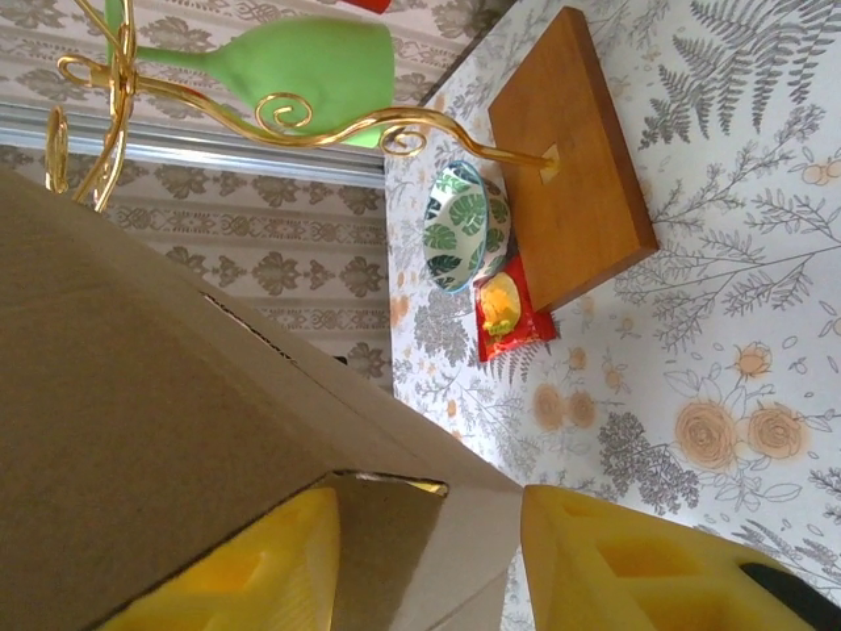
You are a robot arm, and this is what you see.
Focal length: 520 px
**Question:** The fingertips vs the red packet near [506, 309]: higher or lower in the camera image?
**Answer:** Lower.

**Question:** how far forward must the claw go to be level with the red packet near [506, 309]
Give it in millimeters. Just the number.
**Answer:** 357

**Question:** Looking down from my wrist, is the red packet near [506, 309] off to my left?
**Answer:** Nope.

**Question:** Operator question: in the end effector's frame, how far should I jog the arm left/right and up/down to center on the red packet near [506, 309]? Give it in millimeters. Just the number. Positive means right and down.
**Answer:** [76, 122]

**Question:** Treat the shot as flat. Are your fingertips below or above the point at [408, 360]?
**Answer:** Below.

